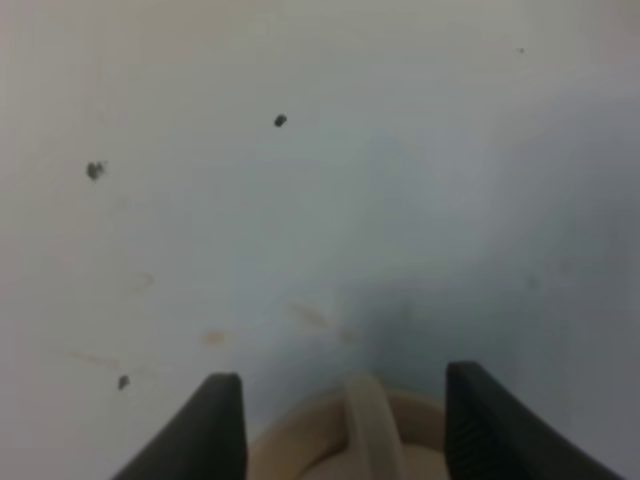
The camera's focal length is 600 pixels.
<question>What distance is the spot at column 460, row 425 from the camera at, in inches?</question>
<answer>The spot at column 460, row 425 is at a depth of 3.6 in.</answer>
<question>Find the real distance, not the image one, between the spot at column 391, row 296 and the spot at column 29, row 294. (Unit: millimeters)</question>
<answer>Measured point to point, the spot at column 391, row 296 and the spot at column 29, row 294 are 119 mm apart.</answer>
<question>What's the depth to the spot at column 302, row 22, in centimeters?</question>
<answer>The range from the camera to the spot at column 302, row 22 is 19.4 cm.</answer>
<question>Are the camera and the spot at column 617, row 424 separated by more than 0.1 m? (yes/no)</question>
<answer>yes</answer>
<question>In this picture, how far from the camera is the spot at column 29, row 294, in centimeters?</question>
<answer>The distance from the camera to the spot at column 29, row 294 is 19.4 cm.</answer>
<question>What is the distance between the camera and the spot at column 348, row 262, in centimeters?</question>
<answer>In camera coordinates, the spot at column 348, row 262 has a depth of 20.6 cm.</answer>
